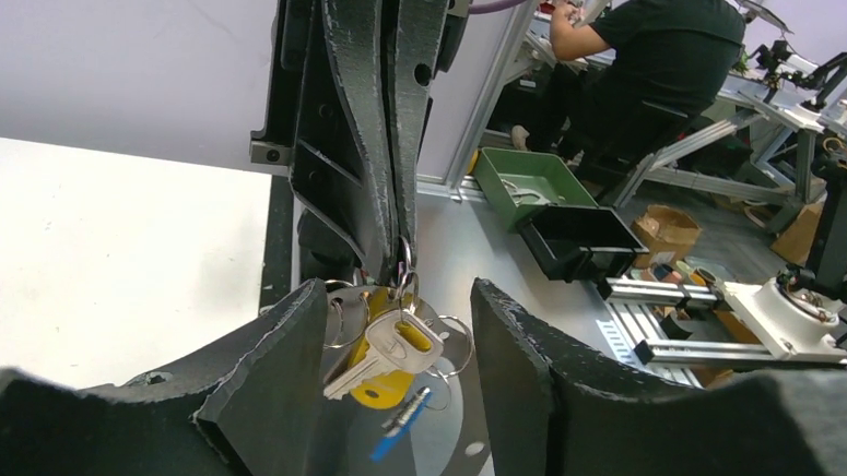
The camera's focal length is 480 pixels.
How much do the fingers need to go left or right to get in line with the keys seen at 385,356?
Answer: Left: 0.2 inches.
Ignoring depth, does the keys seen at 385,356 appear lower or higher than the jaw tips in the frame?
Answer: Lower.
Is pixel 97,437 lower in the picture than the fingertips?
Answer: Yes.
